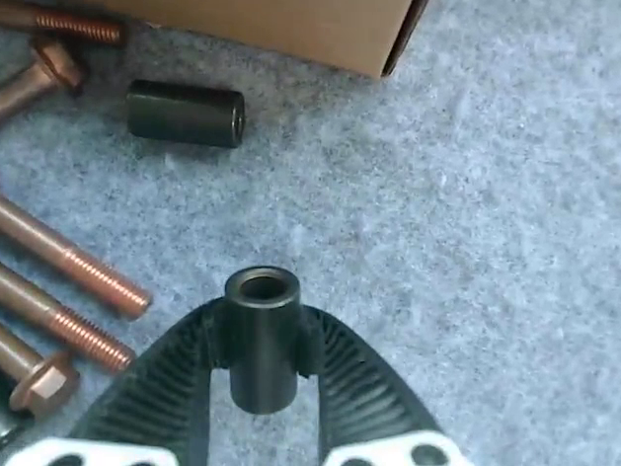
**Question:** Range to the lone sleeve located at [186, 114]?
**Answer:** approx. 5.5 inches

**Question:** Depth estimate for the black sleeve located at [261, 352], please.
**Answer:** approx. 4.2 inches

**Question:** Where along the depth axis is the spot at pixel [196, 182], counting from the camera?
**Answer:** approx. 5.8 inches

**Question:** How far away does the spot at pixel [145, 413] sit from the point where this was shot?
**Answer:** approx. 3.3 inches

